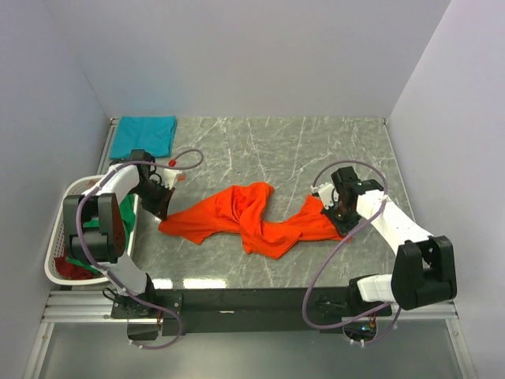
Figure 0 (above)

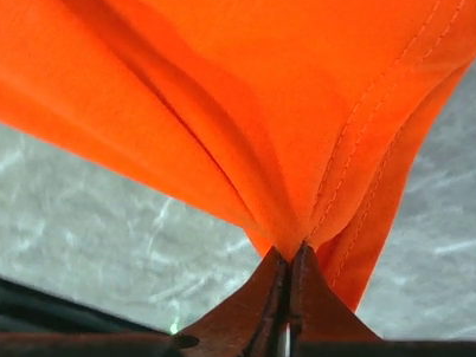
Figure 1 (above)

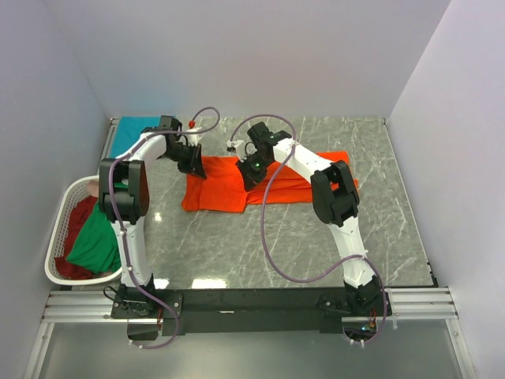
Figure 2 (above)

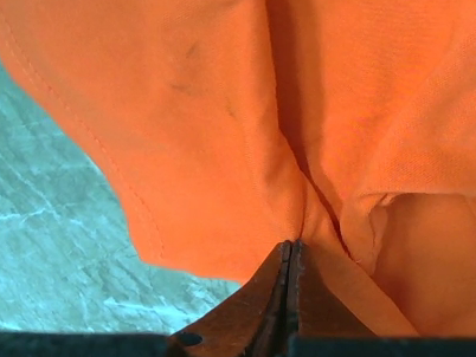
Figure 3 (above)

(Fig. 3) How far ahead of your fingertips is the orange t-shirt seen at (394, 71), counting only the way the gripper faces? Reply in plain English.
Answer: The along-axis distance from the fingertips to the orange t-shirt seen at (394, 71) works out to 3.6 centimetres.
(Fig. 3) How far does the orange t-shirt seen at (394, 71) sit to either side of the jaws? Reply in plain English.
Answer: The lateral offset of the orange t-shirt seen at (394, 71) from the gripper fingertips is 3.1 centimetres right.
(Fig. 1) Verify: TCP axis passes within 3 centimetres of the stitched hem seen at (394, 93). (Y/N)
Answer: N.
